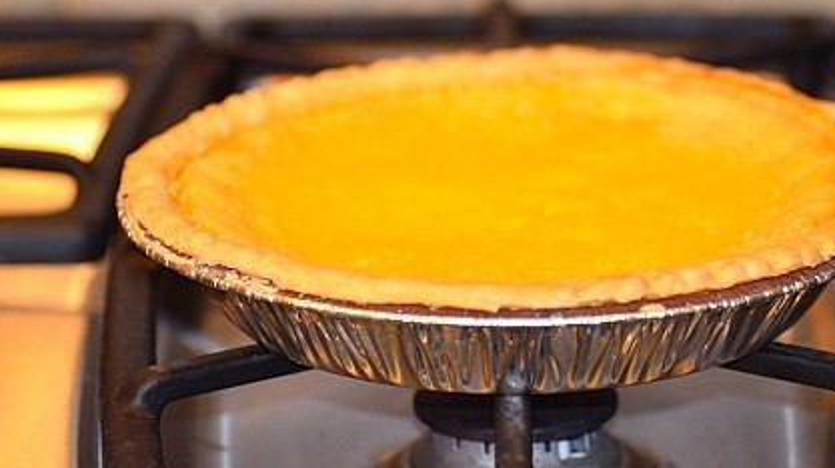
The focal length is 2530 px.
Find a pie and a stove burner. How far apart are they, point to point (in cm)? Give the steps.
Pie: at (515, 179), depth ~ 81.4 cm
Stove burner: at (541, 413), depth ~ 76.7 cm
Offset in the image plane ~ 7.1 cm
Depth offset = 81.4 - 76.7 = 4.7 cm
Distance = sqrt(offset in the image plane**2 + depth offset**2) = sqrt(7.1**2 + 4.7**2) = 8.5 cm
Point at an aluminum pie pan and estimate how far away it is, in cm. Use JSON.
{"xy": [517, 333], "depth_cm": 68.4}
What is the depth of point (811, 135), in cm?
82.8
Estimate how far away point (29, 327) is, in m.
0.845
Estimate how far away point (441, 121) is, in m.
0.868
